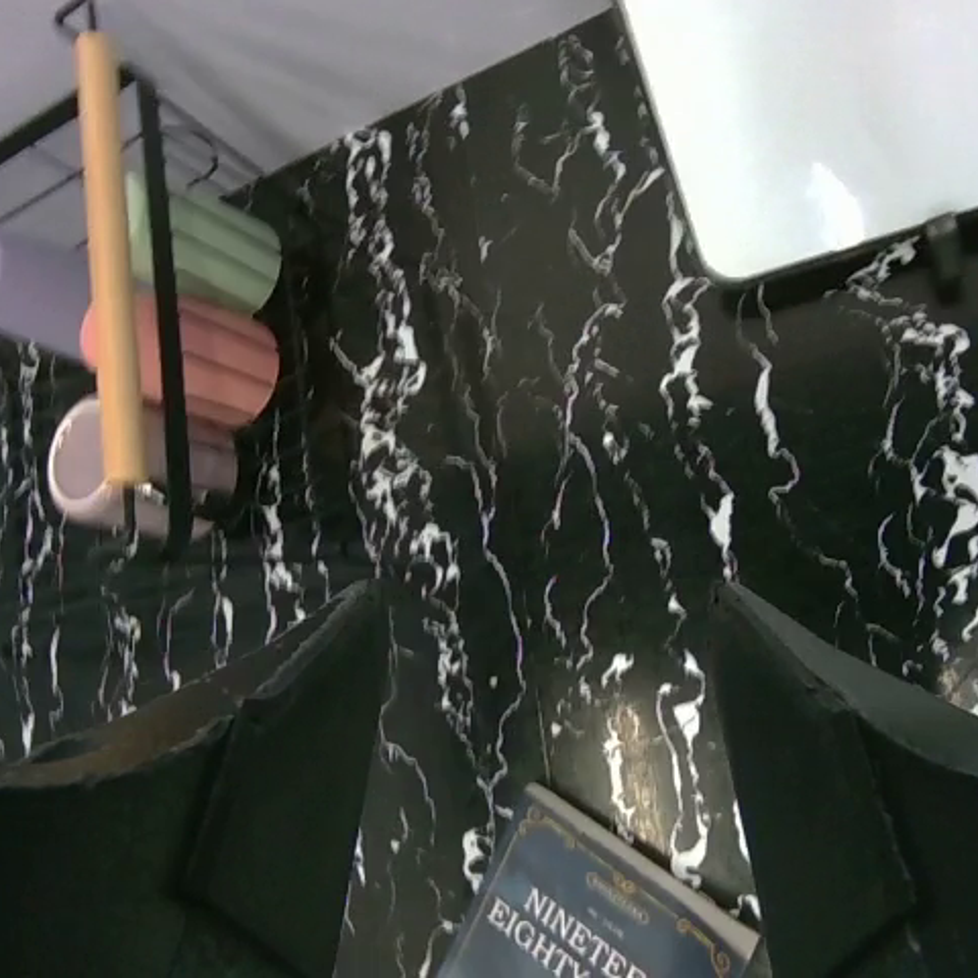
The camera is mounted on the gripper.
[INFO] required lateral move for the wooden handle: left
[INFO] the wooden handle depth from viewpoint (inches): 16.3
